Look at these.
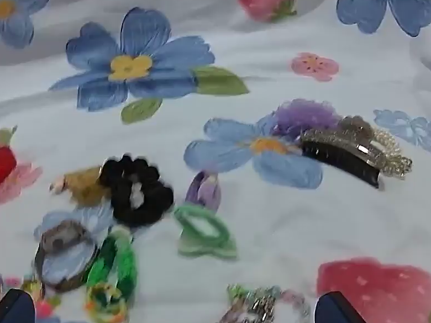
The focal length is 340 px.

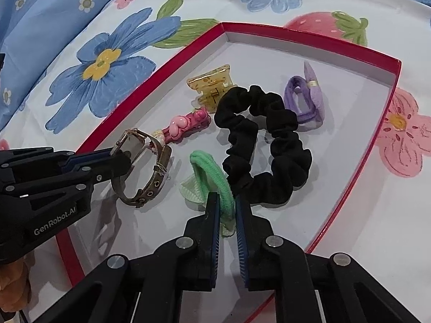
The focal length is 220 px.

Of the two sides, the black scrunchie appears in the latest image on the right.
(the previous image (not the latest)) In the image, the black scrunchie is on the left.
